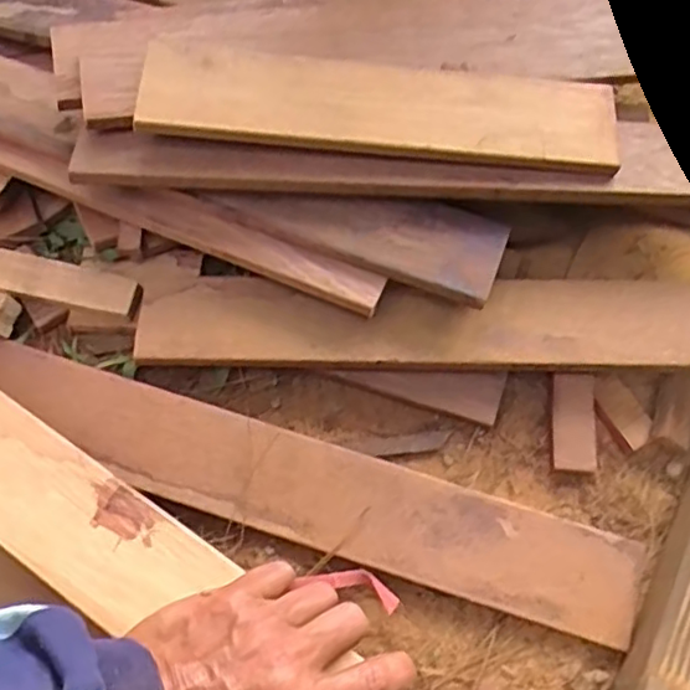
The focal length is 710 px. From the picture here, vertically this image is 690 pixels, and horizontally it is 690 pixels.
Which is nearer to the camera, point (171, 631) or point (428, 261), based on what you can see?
point (171, 631)

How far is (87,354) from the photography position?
49.2 cm

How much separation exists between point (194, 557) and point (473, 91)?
1.133ft

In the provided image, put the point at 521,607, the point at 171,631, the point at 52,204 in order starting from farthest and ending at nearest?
the point at 52,204 → the point at 521,607 → the point at 171,631

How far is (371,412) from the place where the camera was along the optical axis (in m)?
0.485

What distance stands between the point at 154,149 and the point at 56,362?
0.155 meters

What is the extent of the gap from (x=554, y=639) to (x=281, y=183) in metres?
0.333

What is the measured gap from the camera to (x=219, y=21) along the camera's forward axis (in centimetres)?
50.5

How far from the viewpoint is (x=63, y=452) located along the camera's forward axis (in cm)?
40.5

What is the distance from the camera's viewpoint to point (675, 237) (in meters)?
0.560

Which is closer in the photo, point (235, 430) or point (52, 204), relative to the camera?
point (235, 430)

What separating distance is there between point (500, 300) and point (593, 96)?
150mm

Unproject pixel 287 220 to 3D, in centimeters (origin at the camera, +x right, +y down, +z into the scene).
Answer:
(-3.8, -8.3, 46.8)

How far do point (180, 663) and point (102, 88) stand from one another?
1.133 feet

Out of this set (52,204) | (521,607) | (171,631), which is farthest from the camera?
(52,204)

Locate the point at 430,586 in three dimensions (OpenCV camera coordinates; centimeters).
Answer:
(5.1, 14.6, 42.7)

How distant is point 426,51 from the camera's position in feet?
1.626

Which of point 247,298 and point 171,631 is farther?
point 247,298

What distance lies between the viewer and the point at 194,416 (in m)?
0.460

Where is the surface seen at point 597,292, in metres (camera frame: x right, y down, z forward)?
(0.173, -0.036, 0.485)

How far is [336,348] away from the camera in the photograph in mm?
467

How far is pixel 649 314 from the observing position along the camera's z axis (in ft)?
1.556

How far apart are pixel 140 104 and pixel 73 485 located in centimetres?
23.4
